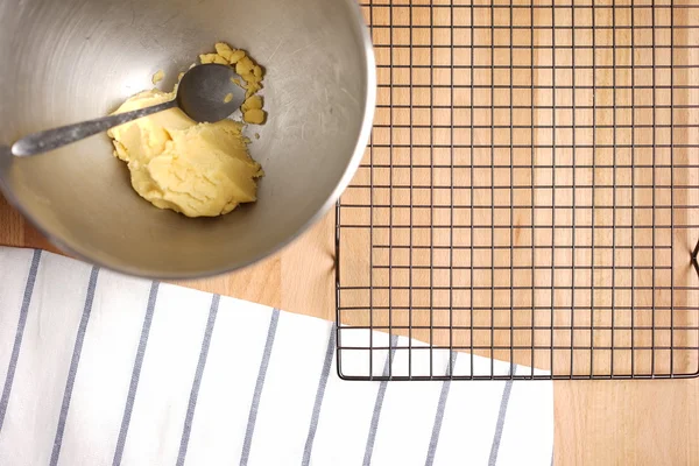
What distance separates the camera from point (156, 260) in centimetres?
60

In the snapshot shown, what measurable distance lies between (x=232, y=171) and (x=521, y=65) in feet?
1.17

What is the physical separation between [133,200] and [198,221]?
0.22ft

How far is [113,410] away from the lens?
795 mm

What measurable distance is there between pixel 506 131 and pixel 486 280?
18 centimetres

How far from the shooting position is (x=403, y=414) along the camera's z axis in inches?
31.0

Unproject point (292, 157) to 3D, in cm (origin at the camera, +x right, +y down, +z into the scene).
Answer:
(-6, -8, 66)

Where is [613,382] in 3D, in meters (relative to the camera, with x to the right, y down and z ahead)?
(0.32, 0.18, 0.78)

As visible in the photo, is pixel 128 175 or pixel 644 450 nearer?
pixel 128 175

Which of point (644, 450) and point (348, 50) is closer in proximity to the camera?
point (348, 50)

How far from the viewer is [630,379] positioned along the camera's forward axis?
0.76 meters

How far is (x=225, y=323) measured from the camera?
0.79 m

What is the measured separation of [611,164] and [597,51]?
133 mm

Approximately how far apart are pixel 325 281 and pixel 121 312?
251 mm

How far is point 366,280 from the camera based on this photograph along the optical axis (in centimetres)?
78

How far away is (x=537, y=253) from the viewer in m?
0.77

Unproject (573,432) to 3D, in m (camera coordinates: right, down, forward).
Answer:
(0.27, 0.24, 0.79)

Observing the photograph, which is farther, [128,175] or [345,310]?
[345,310]

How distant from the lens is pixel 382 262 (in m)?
0.78

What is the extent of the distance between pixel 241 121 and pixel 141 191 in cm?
13

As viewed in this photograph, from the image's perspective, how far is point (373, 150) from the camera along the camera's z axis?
0.76 metres
